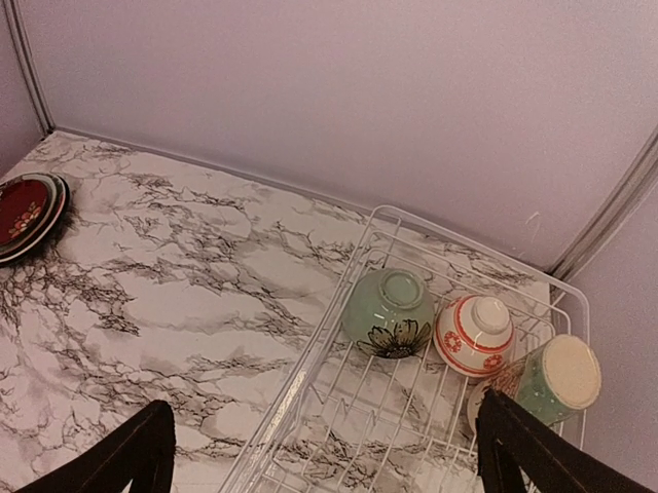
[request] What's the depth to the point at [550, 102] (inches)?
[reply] 14 inches.
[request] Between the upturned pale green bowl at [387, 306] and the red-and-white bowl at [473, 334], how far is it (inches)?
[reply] 4 inches.
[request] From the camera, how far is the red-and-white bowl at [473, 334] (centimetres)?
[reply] 37 centimetres.
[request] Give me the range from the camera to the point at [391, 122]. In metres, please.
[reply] 0.47 metres.
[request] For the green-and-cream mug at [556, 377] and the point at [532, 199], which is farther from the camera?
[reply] The point at [532, 199].
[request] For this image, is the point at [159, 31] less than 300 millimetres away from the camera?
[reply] No.
